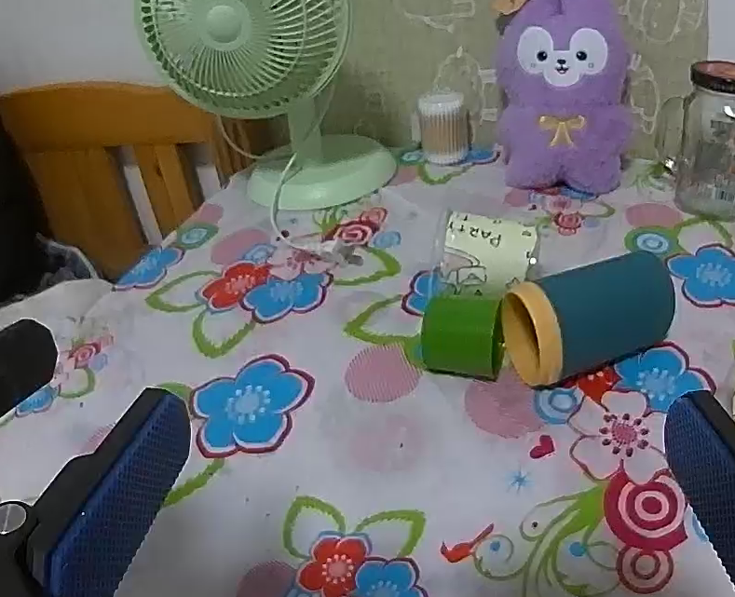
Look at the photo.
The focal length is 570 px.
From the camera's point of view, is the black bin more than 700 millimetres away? no black bin visible
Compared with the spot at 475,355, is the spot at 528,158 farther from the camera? yep
